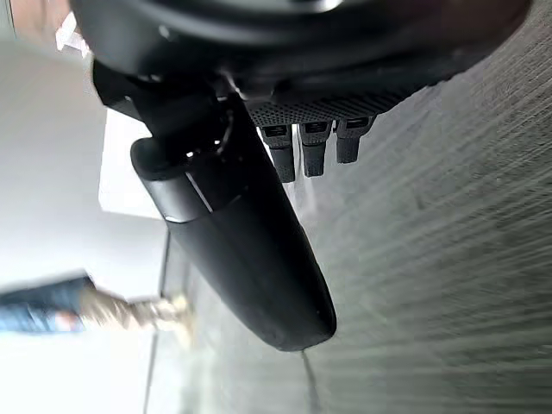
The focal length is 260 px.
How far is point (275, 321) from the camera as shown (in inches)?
3.63

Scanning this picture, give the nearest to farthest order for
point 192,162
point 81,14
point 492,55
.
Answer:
point 81,14 < point 192,162 < point 492,55

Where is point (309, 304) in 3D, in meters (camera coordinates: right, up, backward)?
(0.012, -0.030, -0.089)

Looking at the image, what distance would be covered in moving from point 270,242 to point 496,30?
61mm

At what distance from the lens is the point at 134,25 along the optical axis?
0.039m

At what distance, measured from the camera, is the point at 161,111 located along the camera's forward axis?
5.4 cm

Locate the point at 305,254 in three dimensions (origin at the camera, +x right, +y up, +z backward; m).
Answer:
(0.010, -0.012, -0.085)

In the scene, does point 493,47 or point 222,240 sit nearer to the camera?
point 493,47

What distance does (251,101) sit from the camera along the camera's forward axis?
6.8 cm

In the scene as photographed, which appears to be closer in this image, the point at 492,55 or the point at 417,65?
the point at 417,65

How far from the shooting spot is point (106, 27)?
4.0 centimetres

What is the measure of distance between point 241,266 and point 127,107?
1.86 inches

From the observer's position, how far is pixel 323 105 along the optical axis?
68 mm

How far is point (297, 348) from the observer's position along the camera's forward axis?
0.338ft

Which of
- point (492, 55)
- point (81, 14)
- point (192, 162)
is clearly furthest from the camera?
point (492, 55)

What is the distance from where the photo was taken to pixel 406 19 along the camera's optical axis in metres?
0.037

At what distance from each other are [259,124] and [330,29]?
0.156 ft

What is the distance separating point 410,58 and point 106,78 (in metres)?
0.052

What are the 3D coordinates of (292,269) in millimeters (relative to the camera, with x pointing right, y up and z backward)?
(5, -16, -79)

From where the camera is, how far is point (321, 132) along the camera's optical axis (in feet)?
0.390

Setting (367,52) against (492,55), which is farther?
(492,55)

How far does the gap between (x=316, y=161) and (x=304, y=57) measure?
0.359ft

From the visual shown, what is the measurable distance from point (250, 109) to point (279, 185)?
2.3 centimetres
